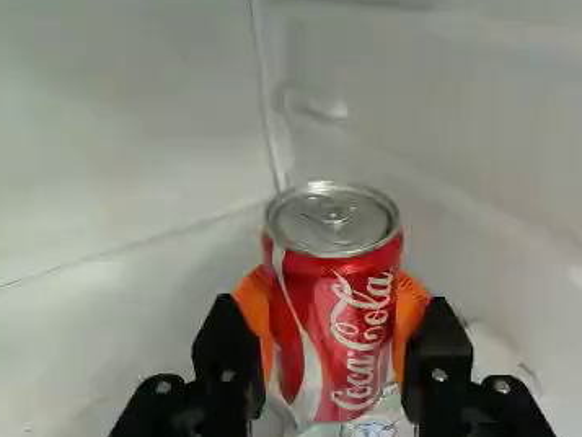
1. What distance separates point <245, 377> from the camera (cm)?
12.6 cm.
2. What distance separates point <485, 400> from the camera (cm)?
11.6 cm.
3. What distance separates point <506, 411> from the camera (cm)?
11.0 cm.
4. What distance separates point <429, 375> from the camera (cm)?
12.3 cm.
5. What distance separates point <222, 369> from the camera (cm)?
12.8 cm.
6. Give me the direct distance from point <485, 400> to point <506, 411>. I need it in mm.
7 mm.
